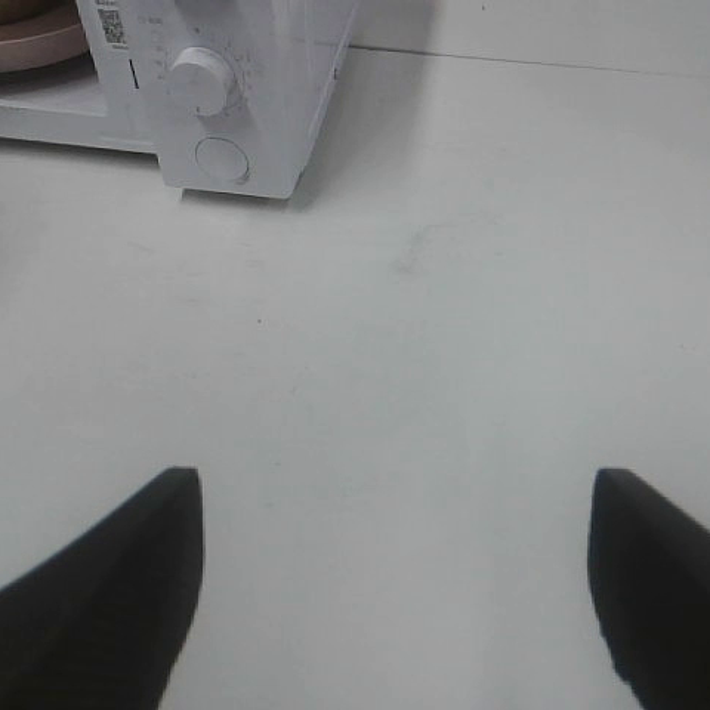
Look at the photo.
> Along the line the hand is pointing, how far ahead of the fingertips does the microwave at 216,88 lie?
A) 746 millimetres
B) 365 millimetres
B)
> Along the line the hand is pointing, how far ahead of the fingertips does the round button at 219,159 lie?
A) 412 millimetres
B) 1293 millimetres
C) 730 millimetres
A)
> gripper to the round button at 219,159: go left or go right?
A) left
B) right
A)
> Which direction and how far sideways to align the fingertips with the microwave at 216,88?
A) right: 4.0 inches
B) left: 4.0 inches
B)
